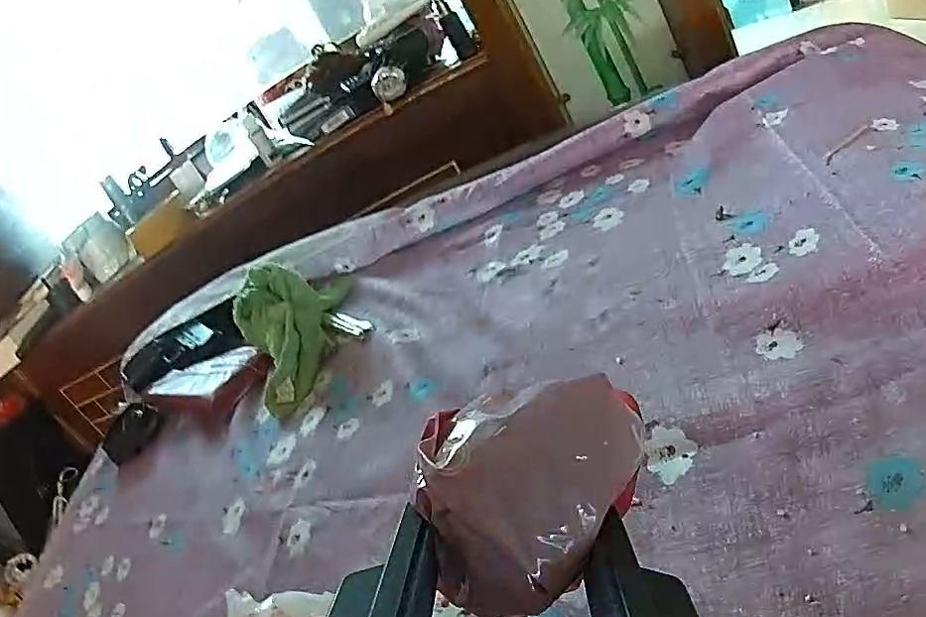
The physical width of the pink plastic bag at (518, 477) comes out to 4.0 centimeters.
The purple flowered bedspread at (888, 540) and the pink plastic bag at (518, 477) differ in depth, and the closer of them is the pink plastic bag.
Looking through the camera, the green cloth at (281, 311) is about 43.8 centimeters away.
